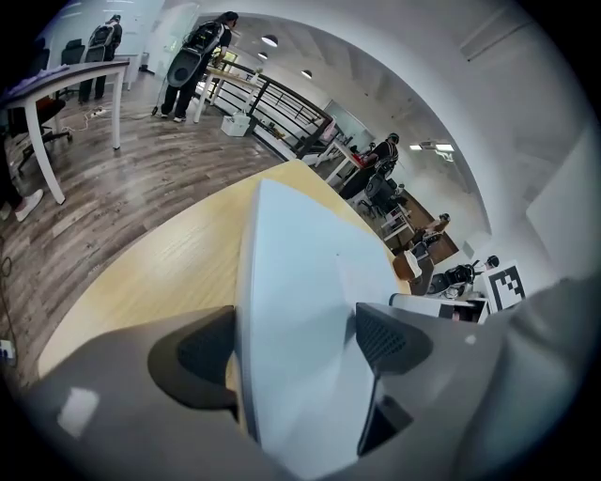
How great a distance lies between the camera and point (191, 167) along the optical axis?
3.445ft

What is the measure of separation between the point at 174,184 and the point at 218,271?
1250 mm

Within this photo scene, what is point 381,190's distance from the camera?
351.0cm

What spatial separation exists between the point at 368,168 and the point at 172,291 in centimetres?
285.5

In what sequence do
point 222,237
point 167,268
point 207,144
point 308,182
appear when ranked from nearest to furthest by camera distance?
point 167,268, point 222,237, point 308,182, point 207,144

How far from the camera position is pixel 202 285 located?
11.5 cm

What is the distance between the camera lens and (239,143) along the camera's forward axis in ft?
5.813

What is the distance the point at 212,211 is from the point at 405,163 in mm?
7489

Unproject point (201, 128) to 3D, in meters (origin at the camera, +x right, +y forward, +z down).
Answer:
(-1.327, 1.449, -1.540)

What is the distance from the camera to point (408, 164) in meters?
4.810

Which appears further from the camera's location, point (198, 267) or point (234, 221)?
point (234, 221)

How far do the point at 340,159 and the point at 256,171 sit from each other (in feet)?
16.350

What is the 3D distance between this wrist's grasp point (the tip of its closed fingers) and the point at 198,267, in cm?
10.6

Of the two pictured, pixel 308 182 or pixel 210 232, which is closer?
pixel 210 232

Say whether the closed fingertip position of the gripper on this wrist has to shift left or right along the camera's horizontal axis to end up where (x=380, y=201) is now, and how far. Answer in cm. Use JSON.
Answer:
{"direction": "right", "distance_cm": 238.2}

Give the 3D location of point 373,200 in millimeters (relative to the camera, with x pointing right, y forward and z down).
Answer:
(2183, 3700, -1092)

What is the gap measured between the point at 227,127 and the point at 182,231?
2.384m

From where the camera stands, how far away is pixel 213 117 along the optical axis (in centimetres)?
179.6

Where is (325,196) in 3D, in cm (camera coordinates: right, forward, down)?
(8.2, 39.5, -12.1)

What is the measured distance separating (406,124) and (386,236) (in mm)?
5022

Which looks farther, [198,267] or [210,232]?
[210,232]

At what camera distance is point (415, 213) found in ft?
14.264

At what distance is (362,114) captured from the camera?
5056 mm

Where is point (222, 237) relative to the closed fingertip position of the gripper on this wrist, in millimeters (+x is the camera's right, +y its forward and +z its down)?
(-93, 40, -55)

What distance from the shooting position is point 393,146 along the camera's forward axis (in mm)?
1997

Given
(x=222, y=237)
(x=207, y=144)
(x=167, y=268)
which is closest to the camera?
(x=167, y=268)
